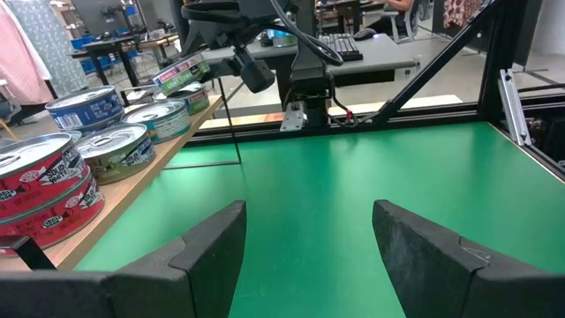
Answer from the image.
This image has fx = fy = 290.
Question: Is the red can located at x=49, y=223 lost if only the left half of the frame is kept?
Answer: no

Question: In the camera image, which way does the gripper travel when it goes straight from the blue-labelled can located at x=163, y=115 over to the red can located at x=49, y=223: right or left?
Answer: left

Question: If you slide a sheet of paper down over the printed photo from its top edge, which of the blue-labelled can located at x=163, y=115 or the red can located at x=49, y=223 gets hidden first?
Answer: the blue-labelled can

Question: If the photo were rotated 360 degrees, which side would the blue-labelled tin located at x=85, y=109 end up on, right or left?
Answer: left

